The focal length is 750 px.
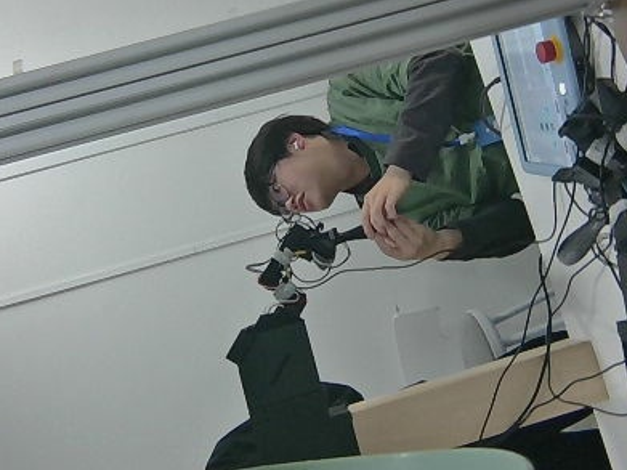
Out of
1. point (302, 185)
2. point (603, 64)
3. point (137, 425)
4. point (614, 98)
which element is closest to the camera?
point (614, 98)

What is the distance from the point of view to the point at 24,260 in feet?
8.360

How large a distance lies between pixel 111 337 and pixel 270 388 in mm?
1472

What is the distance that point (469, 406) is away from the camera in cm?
118.0

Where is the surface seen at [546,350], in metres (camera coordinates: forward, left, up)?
(1.194, -0.368, -0.182)

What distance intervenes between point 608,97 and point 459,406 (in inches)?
22.14

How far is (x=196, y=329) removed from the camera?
2.523 metres

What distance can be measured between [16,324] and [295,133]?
1.457 m

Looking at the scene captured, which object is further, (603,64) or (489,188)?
(489,188)

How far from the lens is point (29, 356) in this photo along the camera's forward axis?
8.244ft

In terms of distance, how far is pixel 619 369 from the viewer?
1.099 metres

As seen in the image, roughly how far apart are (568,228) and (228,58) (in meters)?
0.713

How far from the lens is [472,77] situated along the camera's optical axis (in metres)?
1.462

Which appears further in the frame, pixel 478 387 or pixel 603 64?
pixel 478 387

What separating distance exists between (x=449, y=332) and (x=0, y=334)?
1.474 metres

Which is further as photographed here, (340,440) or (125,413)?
(125,413)

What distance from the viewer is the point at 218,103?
589mm

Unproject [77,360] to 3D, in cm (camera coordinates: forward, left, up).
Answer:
(251.1, 77.9, -41.1)

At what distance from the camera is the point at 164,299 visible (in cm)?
253.2

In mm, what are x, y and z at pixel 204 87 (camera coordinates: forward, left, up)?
(585, 86, 117)

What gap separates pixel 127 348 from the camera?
2.515 metres

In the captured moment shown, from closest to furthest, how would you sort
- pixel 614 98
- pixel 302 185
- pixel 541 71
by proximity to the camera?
pixel 614 98 → pixel 541 71 → pixel 302 185

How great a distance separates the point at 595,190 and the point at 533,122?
8.80 inches
